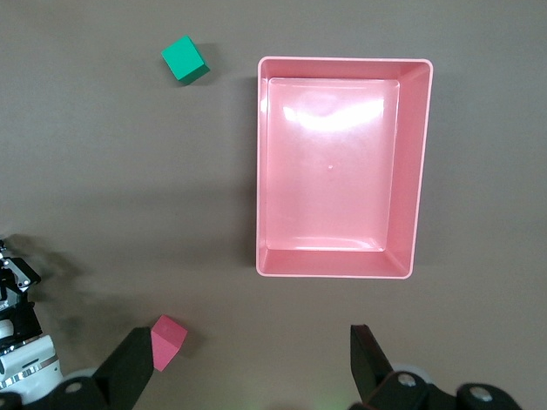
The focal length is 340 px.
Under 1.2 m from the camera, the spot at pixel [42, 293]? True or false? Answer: True
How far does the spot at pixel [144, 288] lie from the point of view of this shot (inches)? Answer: Its depth is about 25.0 in.
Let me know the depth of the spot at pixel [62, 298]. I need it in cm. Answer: 64.3 cm.
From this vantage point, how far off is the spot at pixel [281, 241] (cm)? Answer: The depth is 61.5 cm.
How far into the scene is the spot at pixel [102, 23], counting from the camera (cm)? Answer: It's about 54.6 cm away.
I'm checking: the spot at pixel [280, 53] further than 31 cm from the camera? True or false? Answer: True
